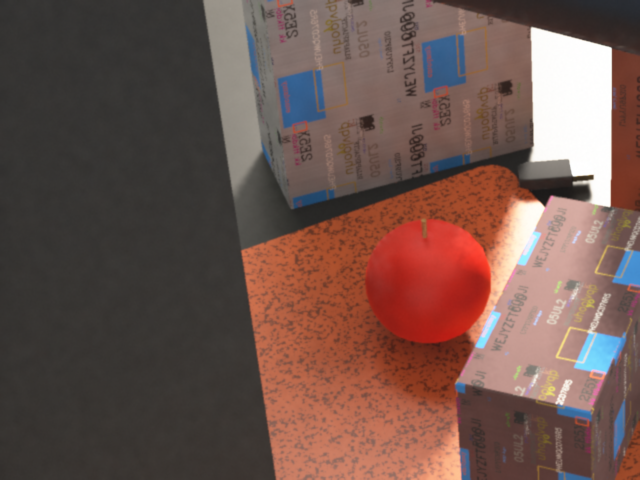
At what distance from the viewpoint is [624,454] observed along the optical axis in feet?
2.901

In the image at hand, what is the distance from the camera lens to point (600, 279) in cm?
86.3

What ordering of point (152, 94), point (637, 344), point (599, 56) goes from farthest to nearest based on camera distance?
point (599, 56)
point (637, 344)
point (152, 94)

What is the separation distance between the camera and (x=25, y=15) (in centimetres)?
65.3

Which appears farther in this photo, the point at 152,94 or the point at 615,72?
the point at 615,72

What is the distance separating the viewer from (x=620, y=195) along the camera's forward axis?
986mm

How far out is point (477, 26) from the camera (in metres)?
1.017

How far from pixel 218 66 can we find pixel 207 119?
473 mm

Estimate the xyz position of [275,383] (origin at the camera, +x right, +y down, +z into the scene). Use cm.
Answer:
(-2.2, 7.1, 94.5)

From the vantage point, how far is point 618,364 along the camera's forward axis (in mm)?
833

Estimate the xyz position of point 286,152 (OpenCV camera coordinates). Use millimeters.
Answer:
(-18, -47, 1030)

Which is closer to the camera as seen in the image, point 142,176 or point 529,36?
point 142,176

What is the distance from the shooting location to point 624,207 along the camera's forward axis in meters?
0.990

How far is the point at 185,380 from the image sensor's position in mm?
776

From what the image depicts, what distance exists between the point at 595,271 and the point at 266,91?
0.245m

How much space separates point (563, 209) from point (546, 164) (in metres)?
0.147

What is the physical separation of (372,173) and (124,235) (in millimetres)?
351
